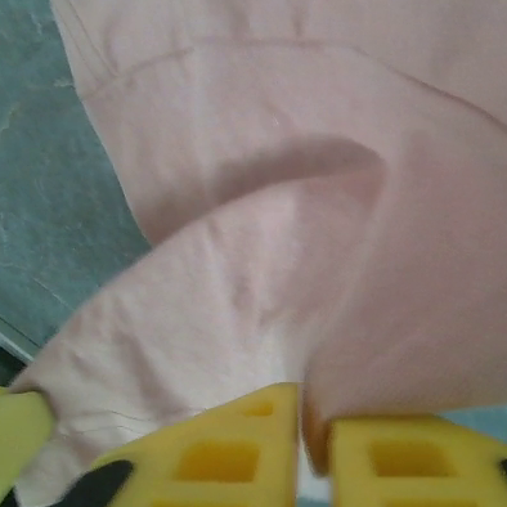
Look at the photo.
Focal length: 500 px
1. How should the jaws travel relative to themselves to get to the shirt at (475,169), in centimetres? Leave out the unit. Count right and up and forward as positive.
[+3.9, +2.9, +4.6]
